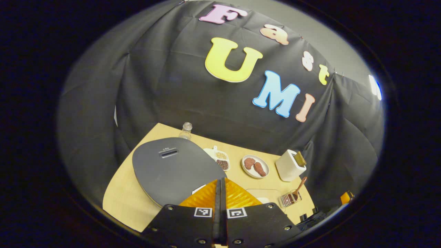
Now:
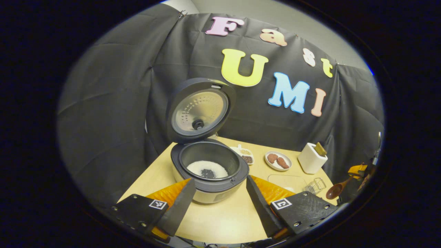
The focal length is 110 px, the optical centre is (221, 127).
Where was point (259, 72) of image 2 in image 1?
[249, 68]
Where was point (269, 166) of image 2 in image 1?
[246, 173]
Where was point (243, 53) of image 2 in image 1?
[235, 45]
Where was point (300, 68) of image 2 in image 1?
[295, 70]
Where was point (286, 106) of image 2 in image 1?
[271, 108]
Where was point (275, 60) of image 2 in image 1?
[270, 57]
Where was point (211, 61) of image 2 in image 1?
[196, 50]
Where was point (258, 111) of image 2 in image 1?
[240, 110]
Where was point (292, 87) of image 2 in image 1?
[281, 89]
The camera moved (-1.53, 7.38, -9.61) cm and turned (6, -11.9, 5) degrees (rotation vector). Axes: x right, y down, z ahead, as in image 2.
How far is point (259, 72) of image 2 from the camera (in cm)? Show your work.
Match in image 1: (249, 68)
Lens distortion: too large to triangulate
Estimated depth ≈ 70.8 cm
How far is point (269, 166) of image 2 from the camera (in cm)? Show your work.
Match in image 1: (246, 173)
Lens distortion: too large to triangulate
Estimated depth ≈ 63.7 cm
